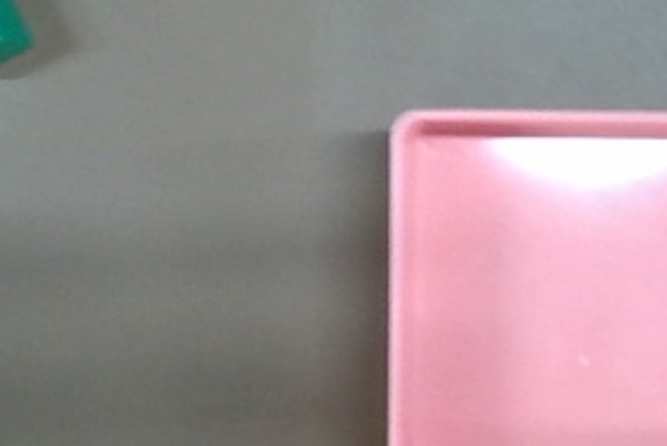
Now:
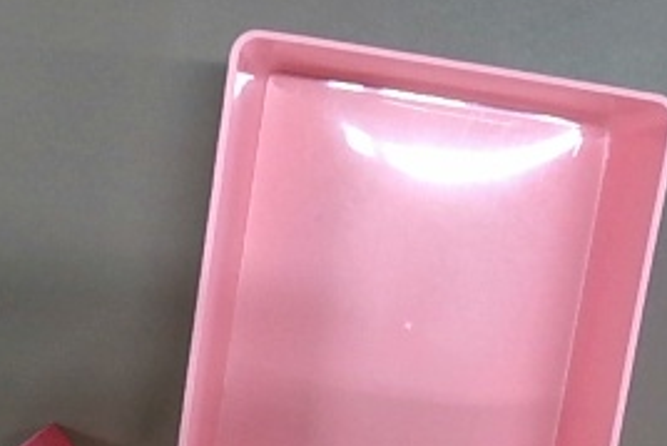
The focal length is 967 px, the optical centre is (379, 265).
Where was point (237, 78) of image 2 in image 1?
[399, 155]
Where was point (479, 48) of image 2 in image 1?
[622, 81]
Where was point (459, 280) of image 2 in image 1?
[630, 311]
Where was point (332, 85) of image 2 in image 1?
[485, 143]
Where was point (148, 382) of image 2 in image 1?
[339, 445]
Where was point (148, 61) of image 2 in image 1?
[300, 141]
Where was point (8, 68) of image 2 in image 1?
[171, 167]
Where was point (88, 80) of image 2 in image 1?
[247, 168]
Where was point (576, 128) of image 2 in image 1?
out of view
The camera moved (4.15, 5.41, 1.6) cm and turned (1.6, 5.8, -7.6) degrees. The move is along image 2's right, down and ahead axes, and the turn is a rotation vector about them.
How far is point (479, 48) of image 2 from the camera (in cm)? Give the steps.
Match in image 1: (622, 81)
Lens distortion: small
With the camera's turn undone = (622, 81) rotated by (-1.6, -5.8, 7.6) degrees = (539, 139)
Disparity in y = 139 - 48 = 91 px
Pixels from centre = 139 - 265 = -126 px
Depth = (focal length * move down - pixels from centre * move ahead) / disparity = (967 * 5.41 - (-126) * 1.6) / 91 = (5231.47 - (-201.6)) / 91 = 5433.07 / 91 = 59.7 cm
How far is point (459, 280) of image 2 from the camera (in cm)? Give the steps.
Match in image 1: (630, 311)
Lens distortion: small
With the camera's turn undone = (630, 311) rotated by (-1.6, -5.8, 7.6) degrees = (519, 363)
Disparity in y = 363 - 280 = 83 px
Pixels from centre = 363 - 265 = 98 px
Depth = (focal length * move down - pixels from centre * move ahead) / disparity = (967 * 5.41 - 98 * 1.6) / 83 = (5231.47 - 156.8) / 83 = 5074.67 / 83 = 61.1 cm
